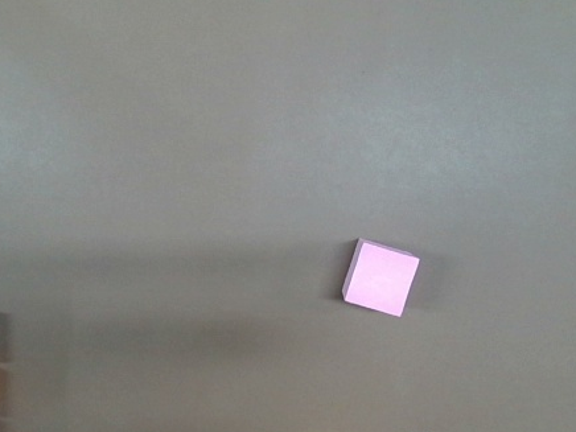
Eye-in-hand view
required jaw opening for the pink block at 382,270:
6.2 centimetres
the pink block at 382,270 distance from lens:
50.8 centimetres
